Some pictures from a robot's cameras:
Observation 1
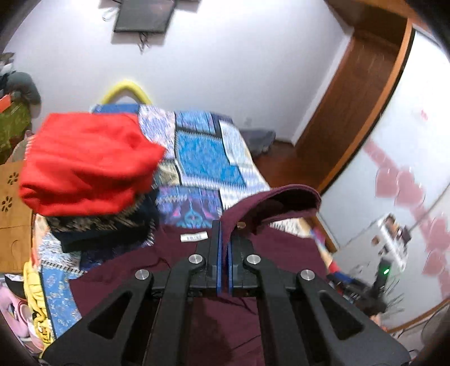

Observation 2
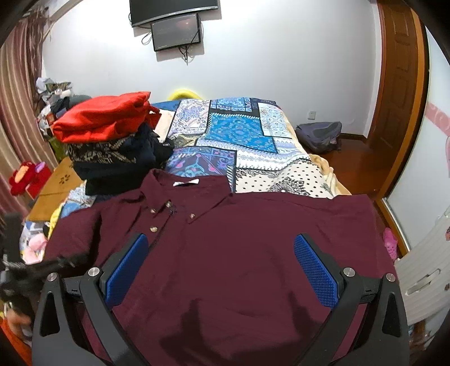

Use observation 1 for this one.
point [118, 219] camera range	256 mm
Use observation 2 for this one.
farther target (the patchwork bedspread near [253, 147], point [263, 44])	Point [263, 44]
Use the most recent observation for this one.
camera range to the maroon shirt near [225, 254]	236 mm
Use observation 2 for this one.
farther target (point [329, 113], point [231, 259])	Point [329, 113]
